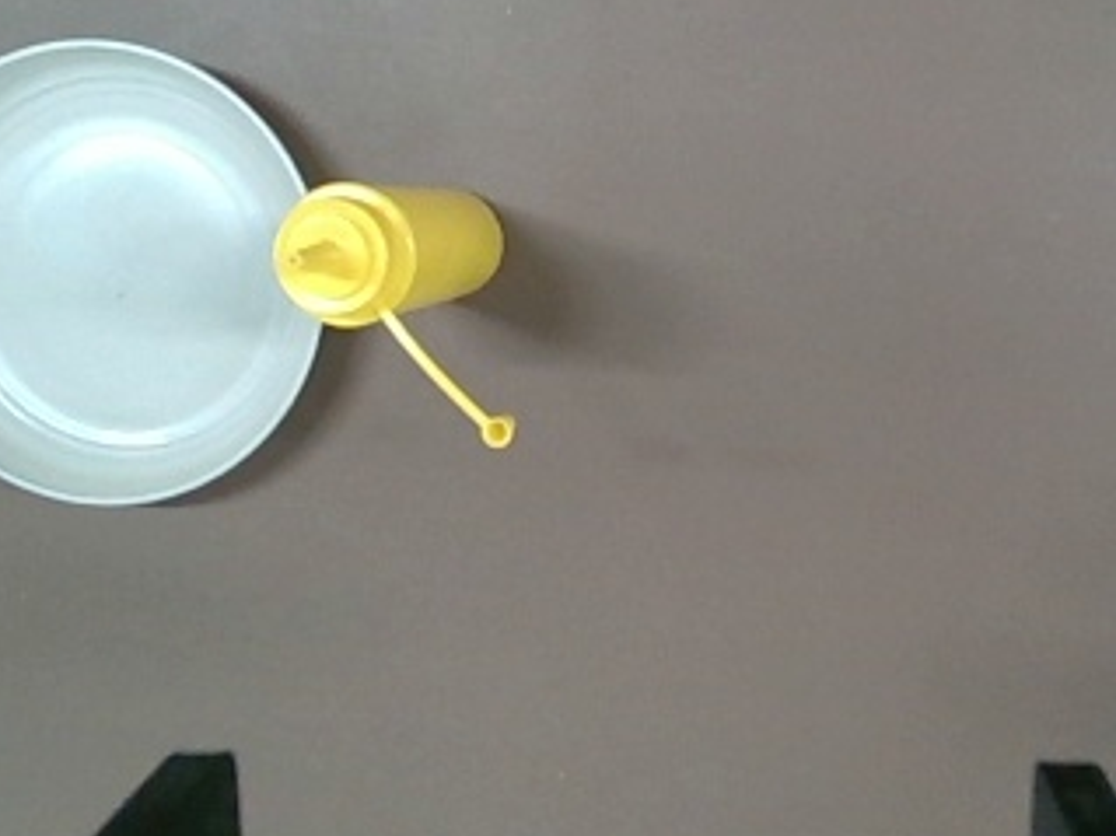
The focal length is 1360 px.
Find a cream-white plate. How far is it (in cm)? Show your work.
Position in the image: (92, 330)
Opposite edges: (69, 44), (114, 501)
Size in the image = sqrt((114 - 69)**2 + (501 - 44)**2) = 459 px
Actual size ~ 19.5 cm
Distance = focal length * actual size / size in the image = 1360 * 19.5 / 459 = 57.8 cm
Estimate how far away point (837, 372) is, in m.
0.580
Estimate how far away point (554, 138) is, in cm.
57.8
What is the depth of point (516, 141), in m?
0.579
